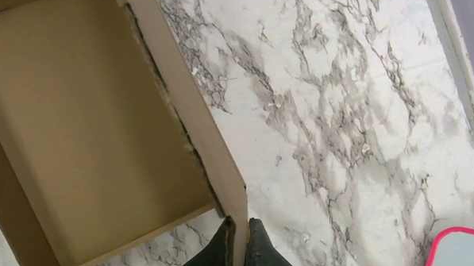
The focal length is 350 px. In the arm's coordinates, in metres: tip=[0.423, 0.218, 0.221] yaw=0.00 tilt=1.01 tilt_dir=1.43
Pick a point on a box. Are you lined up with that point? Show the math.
Box: pixel (54, 64)
Going straight down, the gripper lands at: (211, 225)
Offset right in the picture ≈ -0.151 m
Offset up in the picture ≈ 0.155 m
Picture right, in the arm's axes = (cos(yaw), sin(yaw)) = (cos(0.00), sin(0.00)) = (1.000, 0.000)
Picture up, in the arm's axes = (-sin(yaw), cos(yaw)) = (0.000, 1.000)
Move = offset right * picture right + offset up * picture up = -0.151 * (1.000, 0.000) + 0.155 * (0.000, 1.000) = (-0.151, 0.155) m
Goal = tip + move = (0.423, 0.218) + (-0.151, 0.155) = (0.272, 0.373) m
Length of the move = sqrt((-0.151)^2 + 0.155^2) = 0.216 m
Lined up (within 0.02 m)? 0.216 >= 0.02, so no
